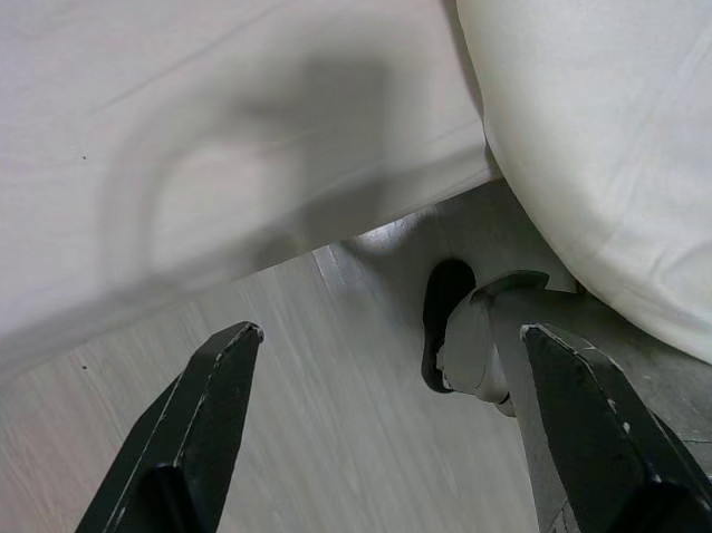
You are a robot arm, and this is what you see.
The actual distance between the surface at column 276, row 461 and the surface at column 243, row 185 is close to 59.4 centimeters.
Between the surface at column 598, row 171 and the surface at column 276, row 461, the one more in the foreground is the surface at column 598, row 171.
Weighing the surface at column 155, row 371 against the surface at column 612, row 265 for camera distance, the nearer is the surface at column 612, row 265.
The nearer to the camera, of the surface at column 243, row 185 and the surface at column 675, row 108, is the surface at column 675, row 108.
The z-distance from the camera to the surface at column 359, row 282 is 63.9 centimeters.
